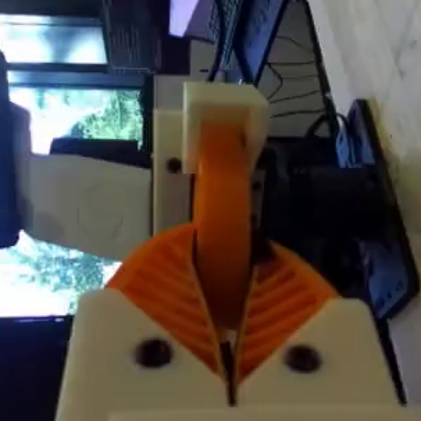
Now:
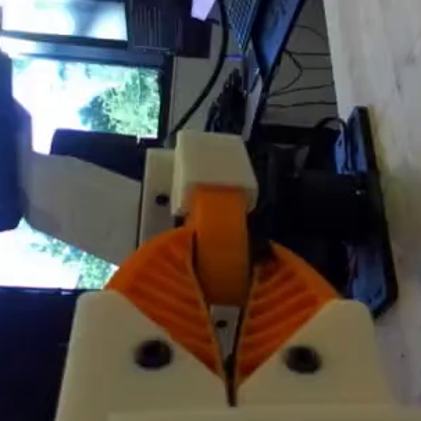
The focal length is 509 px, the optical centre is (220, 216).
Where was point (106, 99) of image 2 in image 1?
[86, 125]
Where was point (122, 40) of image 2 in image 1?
[101, 64]
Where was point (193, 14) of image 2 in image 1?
[171, 32]
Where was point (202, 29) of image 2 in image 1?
[180, 46]
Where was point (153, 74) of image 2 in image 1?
[133, 96]
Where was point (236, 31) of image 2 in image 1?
[218, 43]
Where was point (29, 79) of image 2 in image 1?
hidden
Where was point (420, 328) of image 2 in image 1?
out of view
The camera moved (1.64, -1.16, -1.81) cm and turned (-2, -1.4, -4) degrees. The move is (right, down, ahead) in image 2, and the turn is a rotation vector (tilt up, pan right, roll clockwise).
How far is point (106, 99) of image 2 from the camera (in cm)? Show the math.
Match in image 1: (86, 125)
Lens distortion: small
With the camera's turn undone = (86, 125) rotated by (2, 1.4, 4) degrees = (106, 98)
Parallax in y = 98 − 99 = -1 px, too small to triangulate
Depth by eye ≈ 306.3 cm
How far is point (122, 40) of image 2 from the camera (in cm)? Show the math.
Match in image 1: (101, 64)
Lens distortion: small
With the camera's turn undone = (101, 64) rotated by (2, 1.4, 4) degrees = (124, 38)
Parallax in x = 124 − 122 = 2 px, too small to triangulate
Depth by eye ≈ 306.6 cm
